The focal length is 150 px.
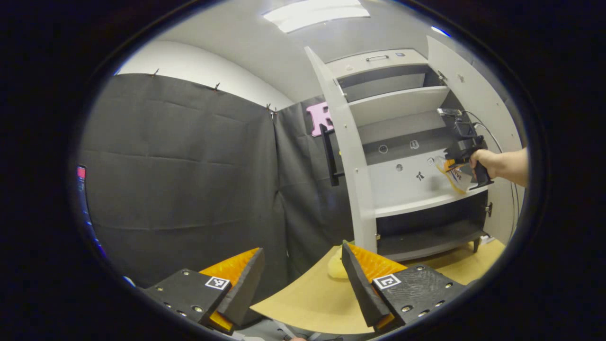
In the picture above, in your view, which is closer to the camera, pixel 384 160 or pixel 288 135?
pixel 384 160

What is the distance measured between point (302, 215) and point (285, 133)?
406 mm

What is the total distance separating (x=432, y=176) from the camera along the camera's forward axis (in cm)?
28.5

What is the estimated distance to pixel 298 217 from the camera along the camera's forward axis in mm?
578

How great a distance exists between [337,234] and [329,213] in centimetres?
9.3

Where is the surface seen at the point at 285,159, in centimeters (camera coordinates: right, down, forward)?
(-7.5, -6.6, 63.9)

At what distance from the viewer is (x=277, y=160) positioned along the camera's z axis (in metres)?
0.669

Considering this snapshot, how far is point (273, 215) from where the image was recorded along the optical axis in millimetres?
618

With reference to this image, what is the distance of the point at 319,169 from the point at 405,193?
0.320 meters

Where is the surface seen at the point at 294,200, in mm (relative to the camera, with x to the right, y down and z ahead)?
(-32, 125, 595)

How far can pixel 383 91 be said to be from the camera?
237 mm

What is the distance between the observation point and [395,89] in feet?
0.733

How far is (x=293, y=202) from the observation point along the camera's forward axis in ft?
1.958

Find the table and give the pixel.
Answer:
[307,298]

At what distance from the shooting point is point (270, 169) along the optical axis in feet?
2.127

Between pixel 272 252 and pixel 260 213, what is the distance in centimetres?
21.9
